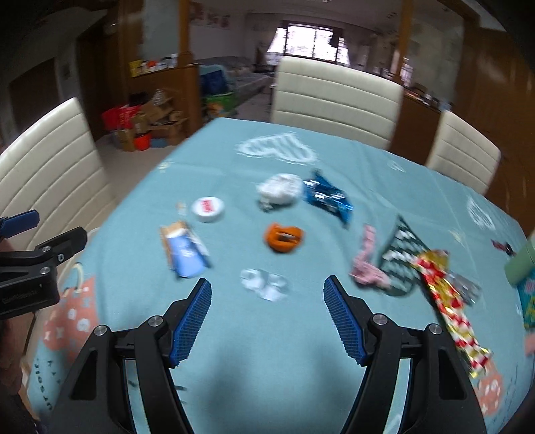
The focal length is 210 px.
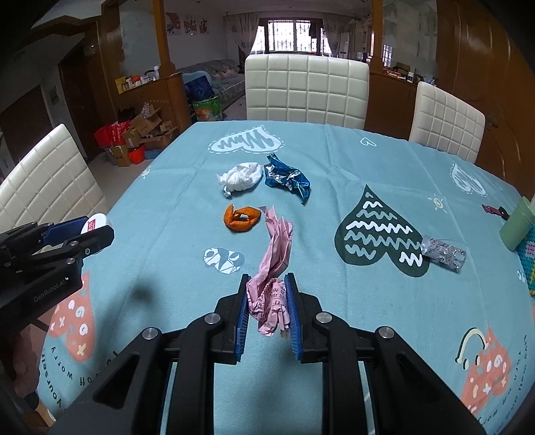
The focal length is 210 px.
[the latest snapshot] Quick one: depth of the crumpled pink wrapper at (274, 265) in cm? ~11 cm
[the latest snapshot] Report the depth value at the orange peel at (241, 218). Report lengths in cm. ~27 cm
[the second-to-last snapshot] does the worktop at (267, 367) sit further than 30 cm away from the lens No
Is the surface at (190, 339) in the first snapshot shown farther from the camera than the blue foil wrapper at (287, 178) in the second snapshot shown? No
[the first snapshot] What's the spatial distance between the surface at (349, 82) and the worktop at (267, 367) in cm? ~68 cm
